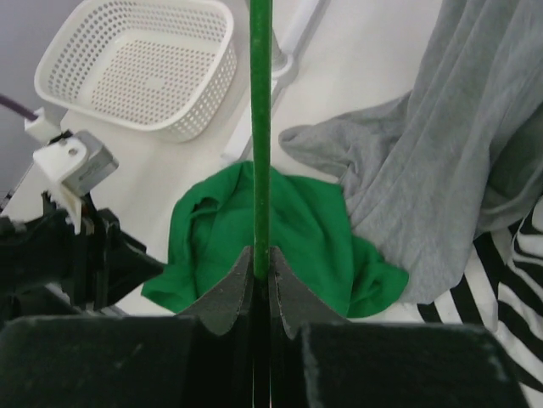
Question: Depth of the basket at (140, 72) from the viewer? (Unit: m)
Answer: Approximately 0.626 m

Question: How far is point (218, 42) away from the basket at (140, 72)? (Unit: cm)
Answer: Approximately 16.6 cm

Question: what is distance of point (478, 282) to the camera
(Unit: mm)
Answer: Approximately 341 mm

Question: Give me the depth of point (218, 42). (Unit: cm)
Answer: Approximately 58.0 cm

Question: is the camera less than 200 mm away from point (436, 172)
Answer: No

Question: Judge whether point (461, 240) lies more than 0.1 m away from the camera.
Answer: Yes

